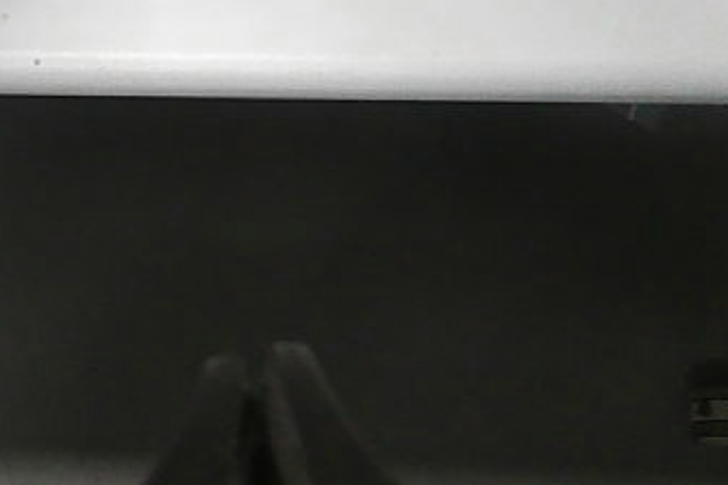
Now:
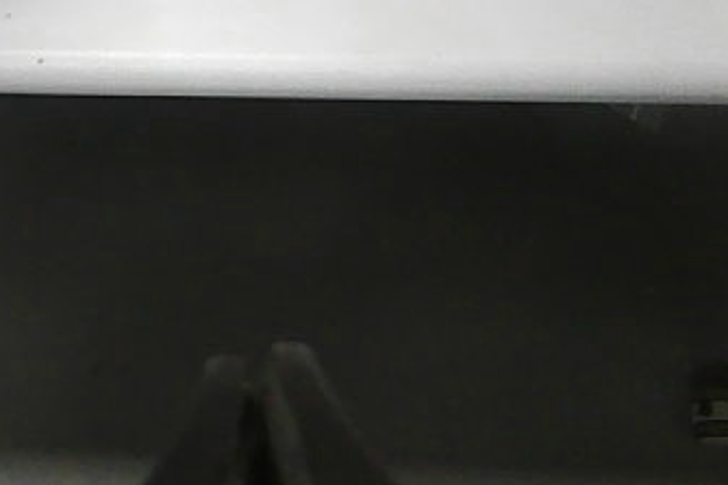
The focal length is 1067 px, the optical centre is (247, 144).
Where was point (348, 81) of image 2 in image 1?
[346, 82]
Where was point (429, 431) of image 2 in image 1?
[428, 432]
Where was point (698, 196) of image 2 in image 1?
[697, 196]
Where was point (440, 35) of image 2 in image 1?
[437, 36]
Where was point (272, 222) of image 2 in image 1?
[271, 223]
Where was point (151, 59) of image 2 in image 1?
[148, 61]
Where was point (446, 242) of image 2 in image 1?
[445, 242]
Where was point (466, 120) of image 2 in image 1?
[464, 120]
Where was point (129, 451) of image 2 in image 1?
[127, 452]
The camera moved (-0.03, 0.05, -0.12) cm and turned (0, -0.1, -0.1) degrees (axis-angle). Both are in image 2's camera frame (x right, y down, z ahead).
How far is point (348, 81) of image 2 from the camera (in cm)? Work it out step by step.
Same point in image 1: (346, 82)
Lens distortion: small
With the camera's turn undone = (346, 82) rotated by (0, 0.1, 0.1) degrees = (348, 82)
Disparity in y = 82 − 81 = 1 px, too small to triangulate
Estimated depth ≈ 40.0 cm
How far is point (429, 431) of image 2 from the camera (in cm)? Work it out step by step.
Same point in image 1: (428, 432)
Lens distortion: small
With the camera's turn undone = (428, 432) rotated by (0, 0.1, 0.1) degrees = (429, 432)
Disparity in y = 432 − 431 = 1 px, too small to triangulate
Estimated depth ≈ 105.7 cm
